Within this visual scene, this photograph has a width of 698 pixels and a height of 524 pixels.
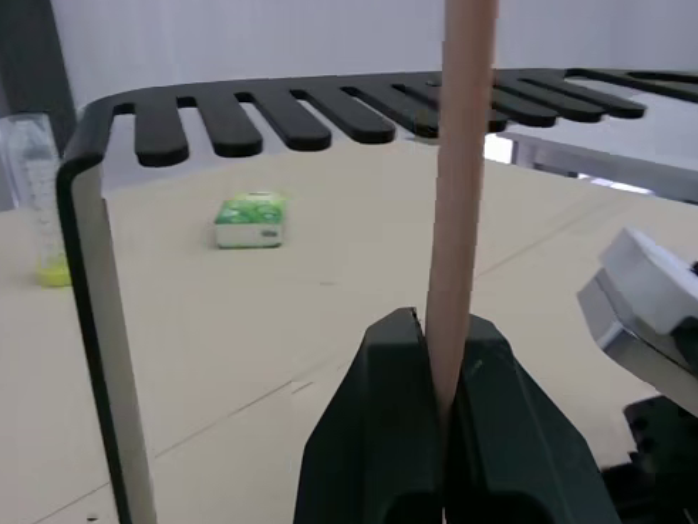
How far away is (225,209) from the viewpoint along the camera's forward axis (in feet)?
1.589

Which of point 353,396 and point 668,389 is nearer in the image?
point 353,396

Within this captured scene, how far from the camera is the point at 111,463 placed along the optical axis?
89 millimetres

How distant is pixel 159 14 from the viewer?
29.59 inches

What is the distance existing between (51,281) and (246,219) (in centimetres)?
14.8

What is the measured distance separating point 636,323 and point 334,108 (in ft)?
0.340

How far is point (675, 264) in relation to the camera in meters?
0.152

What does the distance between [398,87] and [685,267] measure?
103 mm

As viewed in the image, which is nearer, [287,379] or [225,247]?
[287,379]

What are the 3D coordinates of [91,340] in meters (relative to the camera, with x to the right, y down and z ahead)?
(-0.037, 0.011, 0.082)

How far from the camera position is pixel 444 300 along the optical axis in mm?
66

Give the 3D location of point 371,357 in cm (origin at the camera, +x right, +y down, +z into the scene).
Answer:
(0.3, 1.2, 7.3)

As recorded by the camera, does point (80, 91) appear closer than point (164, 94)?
No

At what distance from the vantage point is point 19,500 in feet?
0.779

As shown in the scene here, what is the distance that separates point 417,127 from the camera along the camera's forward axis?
9.0 cm

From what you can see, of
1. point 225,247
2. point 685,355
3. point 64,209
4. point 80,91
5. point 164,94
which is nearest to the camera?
point 64,209

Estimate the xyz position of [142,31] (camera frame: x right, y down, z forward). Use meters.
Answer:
(-0.268, -0.299, 0.743)

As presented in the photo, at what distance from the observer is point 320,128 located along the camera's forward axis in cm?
8.6

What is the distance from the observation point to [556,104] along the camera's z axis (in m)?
0.097

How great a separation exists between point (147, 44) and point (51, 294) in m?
0.468

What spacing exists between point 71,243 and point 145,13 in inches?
30.24

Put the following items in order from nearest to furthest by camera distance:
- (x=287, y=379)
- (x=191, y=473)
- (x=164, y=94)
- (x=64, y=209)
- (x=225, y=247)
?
(x=64, y=209) < (x=164, y=94) < (x=191, y=473) < (x=287, y=379) < (x=225, y=247)

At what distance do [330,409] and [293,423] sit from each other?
21.4 cm
